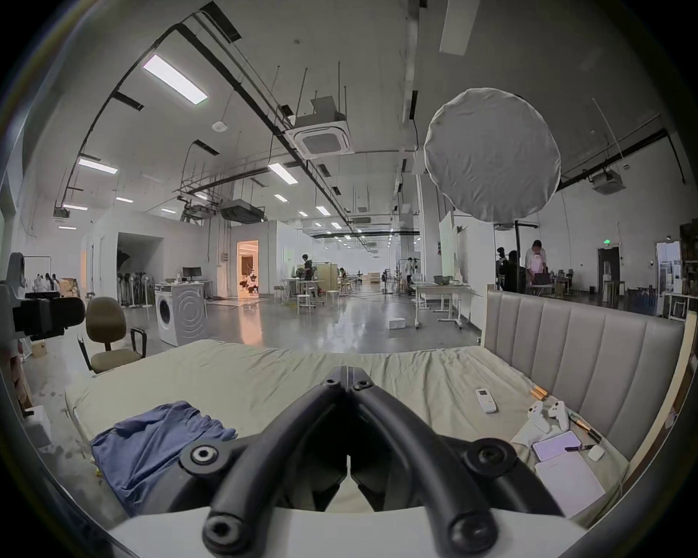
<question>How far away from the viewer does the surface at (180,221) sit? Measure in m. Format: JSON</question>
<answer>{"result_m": 5.73}</answer>
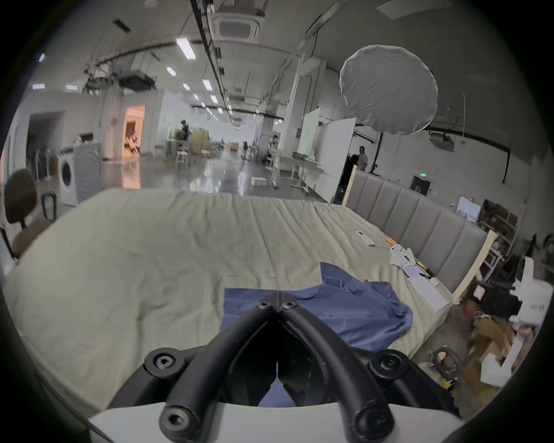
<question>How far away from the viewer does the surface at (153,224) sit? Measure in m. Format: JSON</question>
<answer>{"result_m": 0.54}</answer>
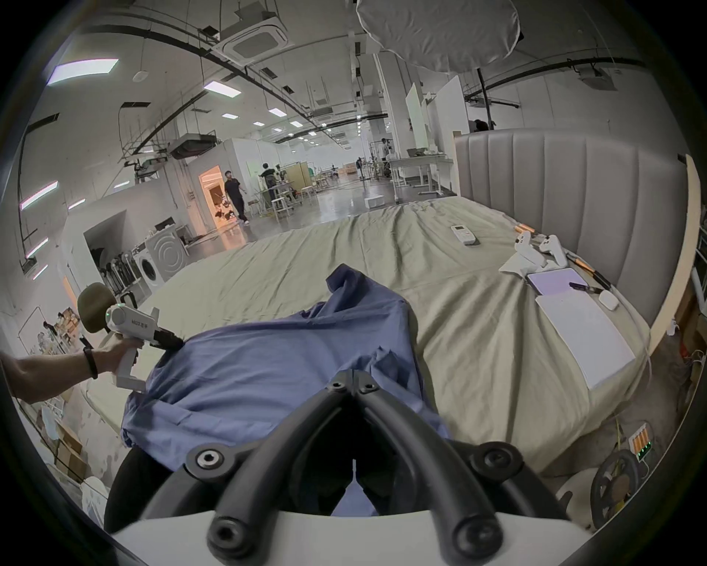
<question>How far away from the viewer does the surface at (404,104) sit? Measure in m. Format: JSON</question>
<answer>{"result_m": 4.17}</answer>
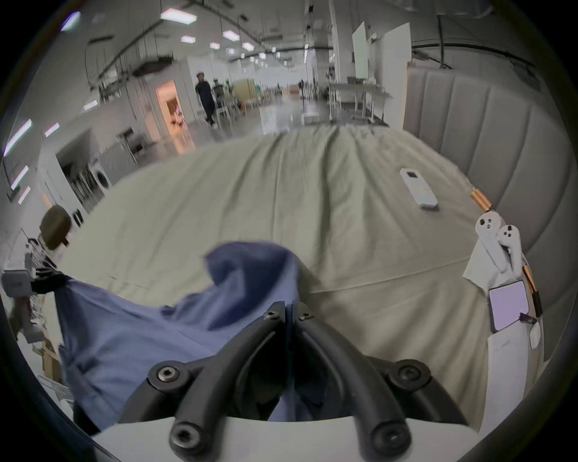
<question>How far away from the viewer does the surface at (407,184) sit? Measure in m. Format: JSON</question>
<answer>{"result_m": 0.32}</answer>
